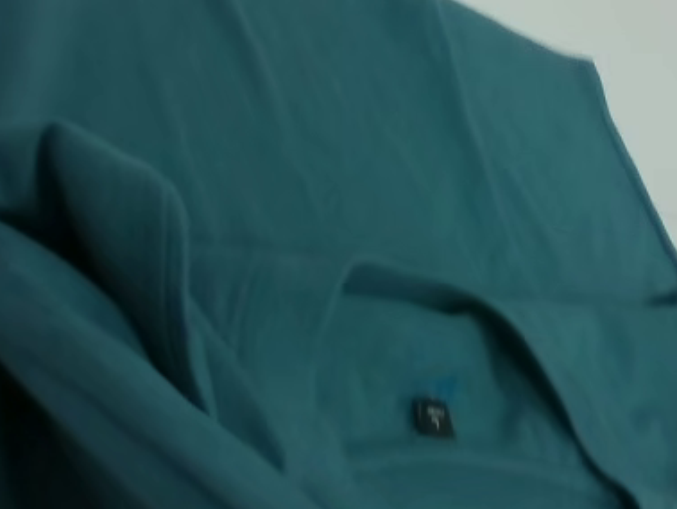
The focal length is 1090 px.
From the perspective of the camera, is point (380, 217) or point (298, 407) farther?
point (380, 217)

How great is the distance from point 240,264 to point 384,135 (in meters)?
0.137

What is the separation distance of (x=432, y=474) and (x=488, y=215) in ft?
0.542

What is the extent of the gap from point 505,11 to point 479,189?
0.186 metres

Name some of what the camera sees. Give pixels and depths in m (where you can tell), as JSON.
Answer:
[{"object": "label", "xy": [432, 414], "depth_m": 0.377}, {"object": "shirt", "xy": [171, 241]}]

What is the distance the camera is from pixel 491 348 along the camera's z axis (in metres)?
0.424

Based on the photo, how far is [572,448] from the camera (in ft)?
1.398

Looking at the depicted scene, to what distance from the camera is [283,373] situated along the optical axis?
333mm

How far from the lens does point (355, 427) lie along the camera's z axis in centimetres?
34.7

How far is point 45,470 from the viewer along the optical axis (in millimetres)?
258

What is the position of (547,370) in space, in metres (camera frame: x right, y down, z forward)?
(0.082, 0.046, 0.433)

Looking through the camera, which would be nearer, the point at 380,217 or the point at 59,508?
the point at 59,508

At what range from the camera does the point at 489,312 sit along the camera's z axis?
1.412 ft

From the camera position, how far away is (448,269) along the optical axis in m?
0.444

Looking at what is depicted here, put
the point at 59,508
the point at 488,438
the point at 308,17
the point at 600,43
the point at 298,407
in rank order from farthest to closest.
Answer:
1. the point at 600,43
2. the point at 308,17
3. the point at 488,438
4. the point at 298,407
5. the point at 59,508

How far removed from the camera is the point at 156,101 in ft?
1.211

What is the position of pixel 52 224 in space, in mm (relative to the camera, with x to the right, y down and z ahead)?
(-74, -8, 280)

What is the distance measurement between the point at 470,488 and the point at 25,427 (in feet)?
0.544
